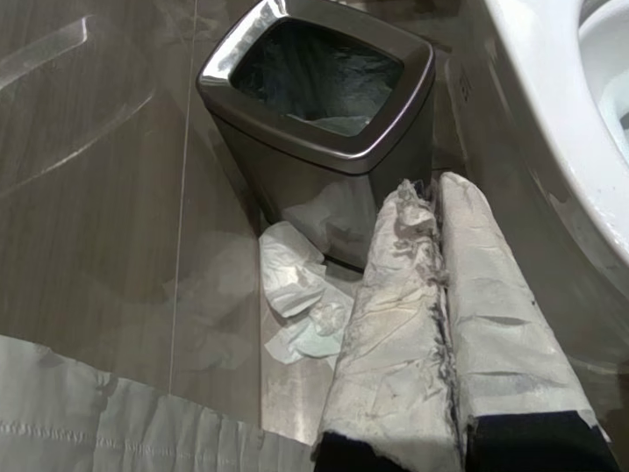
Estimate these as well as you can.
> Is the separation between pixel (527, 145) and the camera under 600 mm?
Yes
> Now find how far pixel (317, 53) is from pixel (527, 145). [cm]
Roughly 33.8 cm
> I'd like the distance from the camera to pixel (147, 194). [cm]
Roughly 51.2 cm
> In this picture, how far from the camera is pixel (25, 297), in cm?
Roughly 33.9 cm
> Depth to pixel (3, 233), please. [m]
Roughly 0.327 m
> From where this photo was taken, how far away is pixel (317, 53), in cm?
Roughly 67.7 cm
